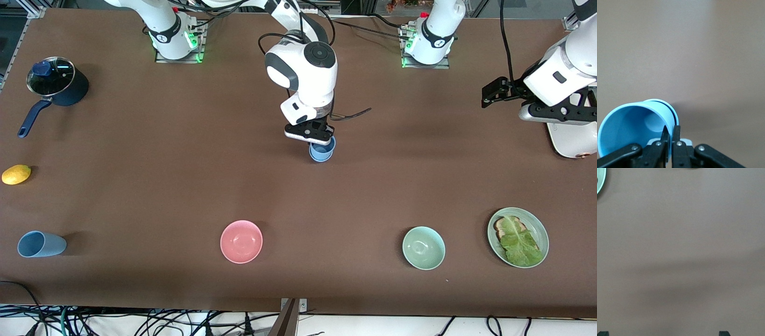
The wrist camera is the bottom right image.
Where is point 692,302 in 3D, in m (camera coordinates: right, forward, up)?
(0.037, 0.588, -0.161)

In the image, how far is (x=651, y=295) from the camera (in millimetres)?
581

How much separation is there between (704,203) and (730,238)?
0.13m

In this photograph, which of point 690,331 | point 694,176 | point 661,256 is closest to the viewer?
point 694,176

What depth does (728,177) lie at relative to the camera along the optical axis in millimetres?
525

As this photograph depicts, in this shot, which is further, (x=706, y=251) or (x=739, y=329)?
(x=739, y=329)

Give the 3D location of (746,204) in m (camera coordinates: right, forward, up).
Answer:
(0.186, 0.539, 0.134)

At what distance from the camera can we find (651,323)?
598mm

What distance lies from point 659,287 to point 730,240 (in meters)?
0.26

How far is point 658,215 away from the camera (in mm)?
538

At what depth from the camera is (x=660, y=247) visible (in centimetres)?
55.5

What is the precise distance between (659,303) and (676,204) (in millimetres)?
308

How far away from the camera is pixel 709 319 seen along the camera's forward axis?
23.65 inches

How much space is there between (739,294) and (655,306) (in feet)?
0.89

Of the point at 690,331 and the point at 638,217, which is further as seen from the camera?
the point at 690,331

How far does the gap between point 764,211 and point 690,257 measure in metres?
0.25

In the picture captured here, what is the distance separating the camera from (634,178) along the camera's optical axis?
519 millimetres

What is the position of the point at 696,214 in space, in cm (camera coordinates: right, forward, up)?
(4.4, 54.1, 10.5)

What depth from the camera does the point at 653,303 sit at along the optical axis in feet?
1.92

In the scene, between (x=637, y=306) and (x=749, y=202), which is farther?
(x=637, y=306)

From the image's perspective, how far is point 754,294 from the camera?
23.17 inches

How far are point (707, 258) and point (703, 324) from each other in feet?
0.73

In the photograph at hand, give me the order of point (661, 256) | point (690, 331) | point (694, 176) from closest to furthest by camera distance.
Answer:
point (694, 176) → point (661, 256) → point (690, 331)
